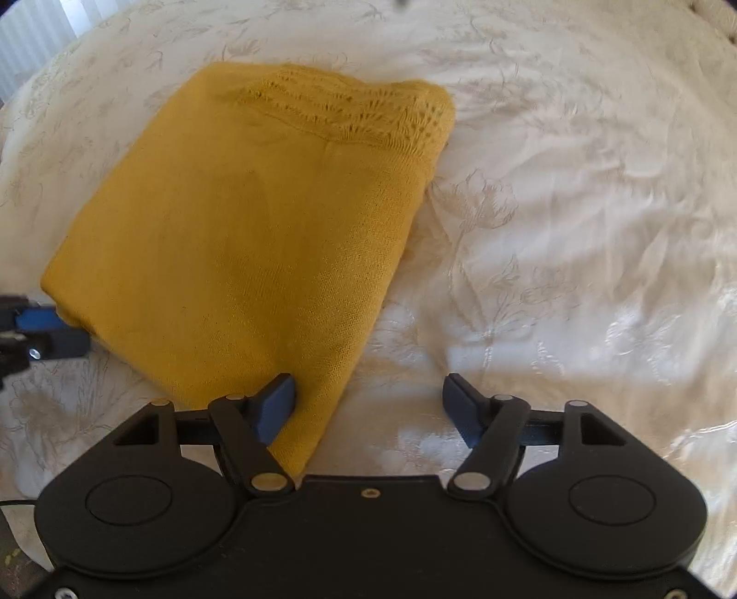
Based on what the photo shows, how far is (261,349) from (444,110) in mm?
175

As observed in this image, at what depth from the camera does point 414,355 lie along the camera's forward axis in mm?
155

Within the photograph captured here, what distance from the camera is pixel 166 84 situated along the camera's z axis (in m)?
0.26

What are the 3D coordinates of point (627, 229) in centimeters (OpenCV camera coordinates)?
(17.3, -5.1, 18.3)

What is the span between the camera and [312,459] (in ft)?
0.45

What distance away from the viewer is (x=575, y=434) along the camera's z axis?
0.07 metres

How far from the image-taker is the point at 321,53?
0.27 metres

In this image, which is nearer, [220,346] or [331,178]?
[220,346]

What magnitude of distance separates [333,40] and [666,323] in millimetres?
378

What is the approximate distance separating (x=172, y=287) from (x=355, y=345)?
0.10 meters

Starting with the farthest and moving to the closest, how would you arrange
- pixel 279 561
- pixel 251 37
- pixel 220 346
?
pixel 251 37 → pixel 220 346 → pixel 279 561

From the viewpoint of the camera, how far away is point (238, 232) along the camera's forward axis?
0.538 feet

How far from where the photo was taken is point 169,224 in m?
0.17

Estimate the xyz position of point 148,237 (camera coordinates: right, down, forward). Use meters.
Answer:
(-0.131, -0.039, 0.168)

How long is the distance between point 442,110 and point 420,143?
0.04 meters

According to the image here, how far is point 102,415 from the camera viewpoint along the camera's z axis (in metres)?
0.15

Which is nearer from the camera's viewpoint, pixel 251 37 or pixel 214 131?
pixel 214 131

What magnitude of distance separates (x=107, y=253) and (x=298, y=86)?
0.17 metres

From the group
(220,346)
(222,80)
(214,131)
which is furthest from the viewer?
(222,80)

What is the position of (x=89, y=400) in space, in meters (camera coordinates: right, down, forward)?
(-0.177, 0.060, 0.155)

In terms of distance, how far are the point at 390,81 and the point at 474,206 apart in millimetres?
147

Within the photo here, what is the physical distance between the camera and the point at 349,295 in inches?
5.88

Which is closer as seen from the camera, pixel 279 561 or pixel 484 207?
pixel 279 561
